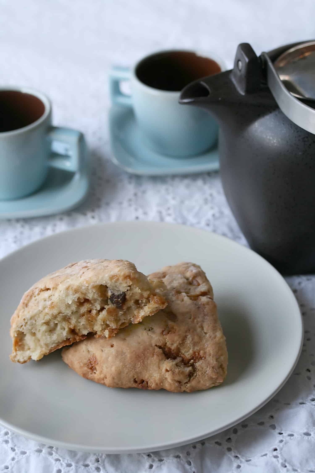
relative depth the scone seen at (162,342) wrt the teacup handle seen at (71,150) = -5.8 inches.
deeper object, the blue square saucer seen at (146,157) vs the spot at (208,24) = The spot at (208,24).
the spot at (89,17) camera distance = 31.4 inches.
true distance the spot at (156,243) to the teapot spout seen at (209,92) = 4.0 inches.
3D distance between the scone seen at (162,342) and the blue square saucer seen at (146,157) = 8.5 inches.
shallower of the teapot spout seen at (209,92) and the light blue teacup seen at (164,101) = The teapot spout.
